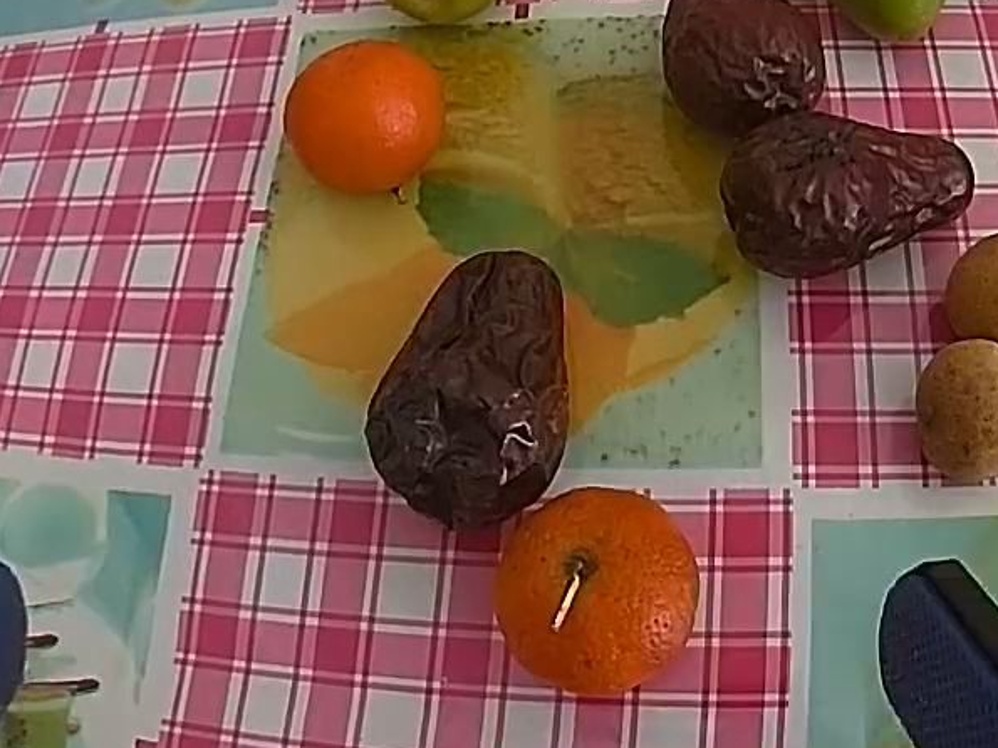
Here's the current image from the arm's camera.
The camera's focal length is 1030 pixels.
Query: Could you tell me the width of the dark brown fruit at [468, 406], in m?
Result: 0.034 meters.
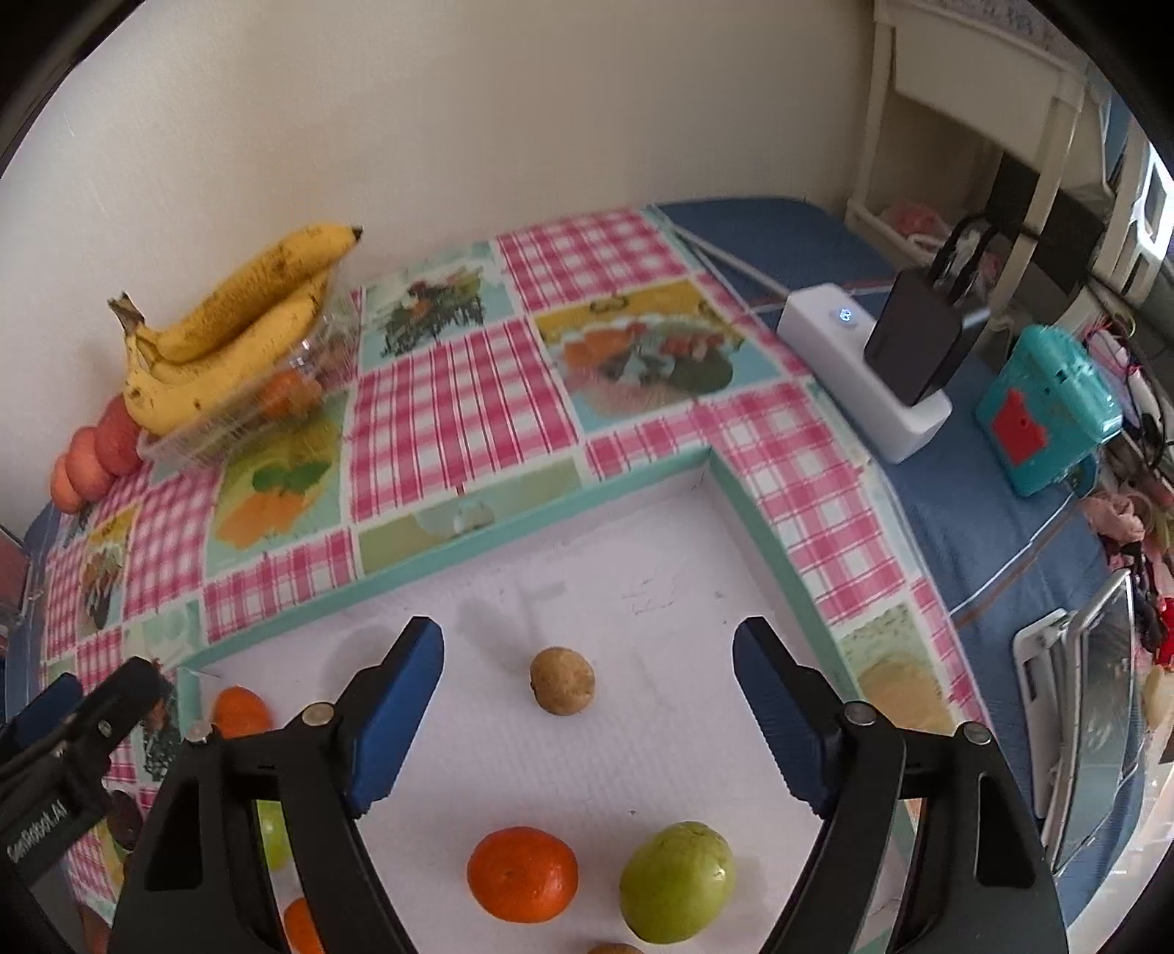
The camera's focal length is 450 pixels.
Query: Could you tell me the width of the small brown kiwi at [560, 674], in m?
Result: 0.023 meters.
